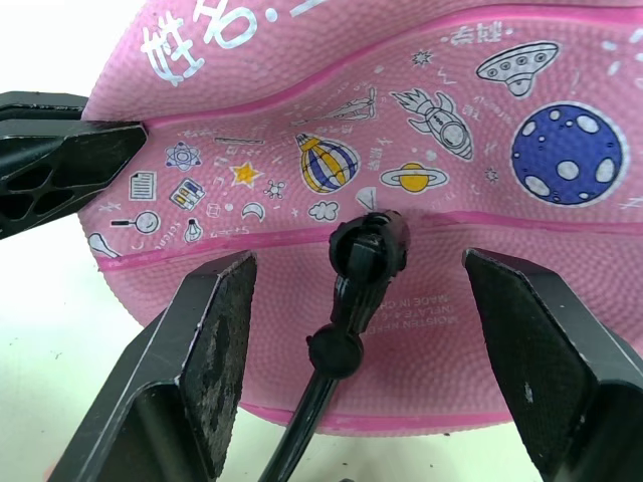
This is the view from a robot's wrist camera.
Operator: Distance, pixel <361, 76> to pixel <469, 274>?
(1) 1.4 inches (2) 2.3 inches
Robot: (2) 2.3 inches
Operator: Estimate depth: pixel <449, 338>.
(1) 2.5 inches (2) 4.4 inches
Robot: (2) 4.4 inches
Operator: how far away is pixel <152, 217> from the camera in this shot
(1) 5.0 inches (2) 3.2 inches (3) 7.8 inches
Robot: (1) 5.0 inches
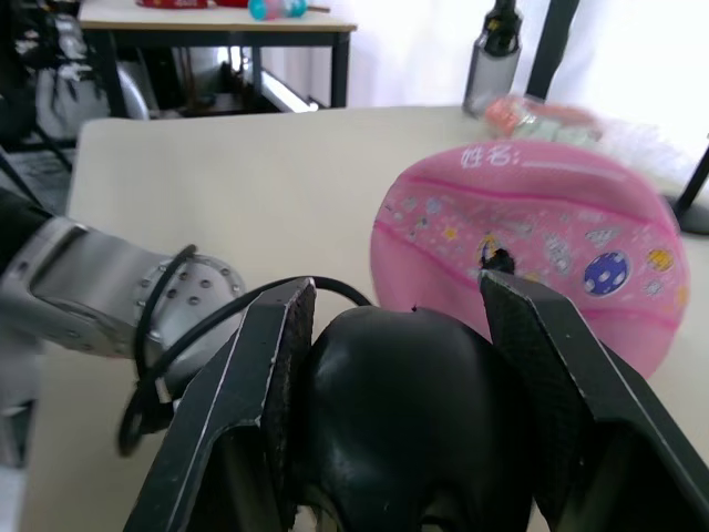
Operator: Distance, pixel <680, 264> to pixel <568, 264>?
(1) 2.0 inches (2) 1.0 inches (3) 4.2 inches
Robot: (1) 2.0 inches
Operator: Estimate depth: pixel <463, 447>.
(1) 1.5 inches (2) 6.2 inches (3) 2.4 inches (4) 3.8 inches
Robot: (3) 2.4 inches
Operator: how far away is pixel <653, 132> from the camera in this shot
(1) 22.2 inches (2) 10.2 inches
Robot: (1) 22.2 inches
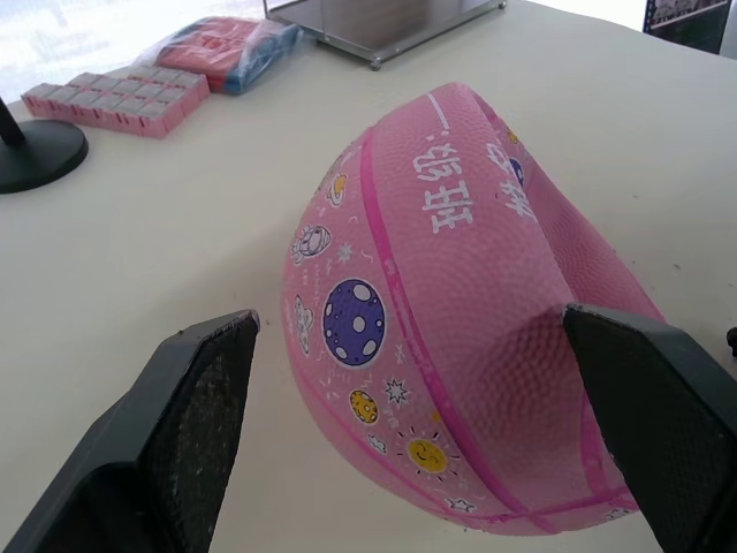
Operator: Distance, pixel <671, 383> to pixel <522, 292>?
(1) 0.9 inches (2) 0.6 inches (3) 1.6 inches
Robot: (3) 1.6 inches
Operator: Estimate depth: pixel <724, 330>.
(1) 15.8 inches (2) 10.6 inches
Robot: (2) 10.6 inches
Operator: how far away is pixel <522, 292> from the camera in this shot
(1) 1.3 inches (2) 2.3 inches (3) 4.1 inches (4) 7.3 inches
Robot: (3) 4.1 inches
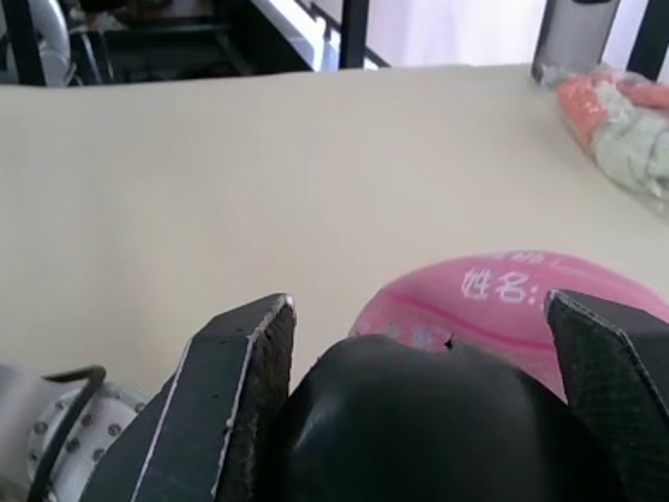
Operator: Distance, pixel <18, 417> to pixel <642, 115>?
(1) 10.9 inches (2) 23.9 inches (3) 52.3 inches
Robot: (2) 23.9 inches
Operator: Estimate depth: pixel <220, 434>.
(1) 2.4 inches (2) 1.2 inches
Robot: (1) 2.4 inches
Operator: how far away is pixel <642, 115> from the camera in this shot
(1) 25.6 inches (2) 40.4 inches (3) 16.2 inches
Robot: (1) 25.6 inches
